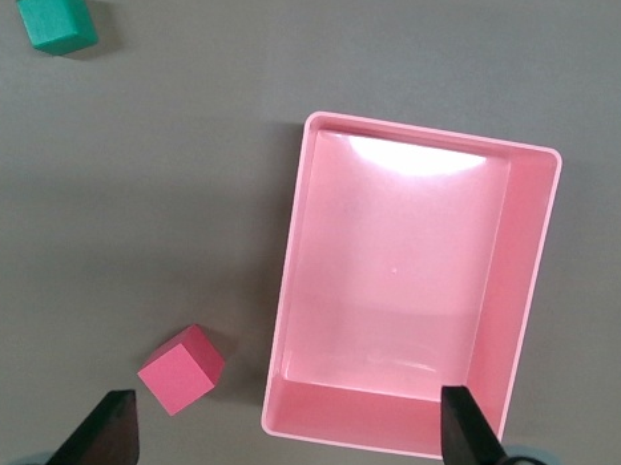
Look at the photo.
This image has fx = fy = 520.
Q1. How far into the scene is point [592, 295], counting from the camera?
A: 588 millimetres
B: 288 millimetres
C: 1203 millimetres
A1. A

Q2. Measure the straight-line distance from point [92, 209] to point [157, 89].
A: 154 millimetres
B: 52 millimetres
C: 90 millimetres
A2. A

Q3. How far is point [24, 258] located from point [270, 255]?
A: 284 millimetres
B: 606 millimetres
A3. A

Q4. How much distance separates the camera from point [259, 141]?
A: 567 millimetres
B: 346 millimetres
A4. A

Q5. What's the 3D distance point [259, 141] to point [597, 452]?
A: 551 millimetres
B: 896 millimetres
A5. A

